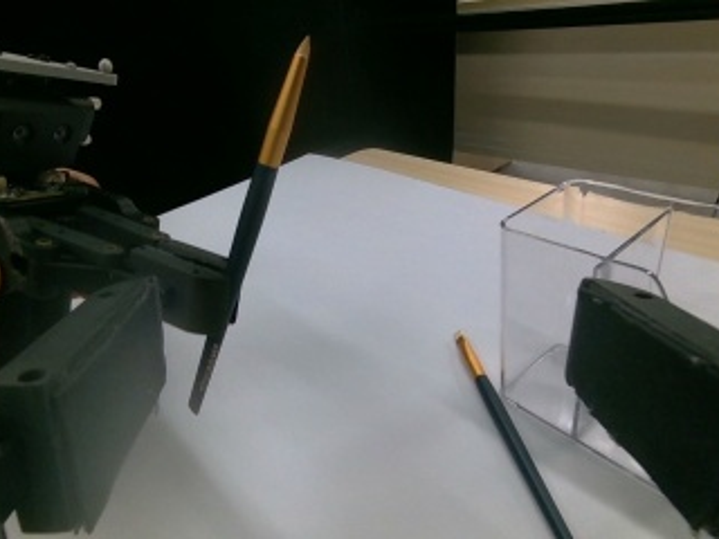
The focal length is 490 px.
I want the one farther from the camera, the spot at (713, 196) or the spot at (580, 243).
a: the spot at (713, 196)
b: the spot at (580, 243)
a
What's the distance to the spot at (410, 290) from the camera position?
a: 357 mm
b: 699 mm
a
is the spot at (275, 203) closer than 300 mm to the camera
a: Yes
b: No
b
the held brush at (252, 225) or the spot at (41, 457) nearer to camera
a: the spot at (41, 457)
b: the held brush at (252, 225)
a
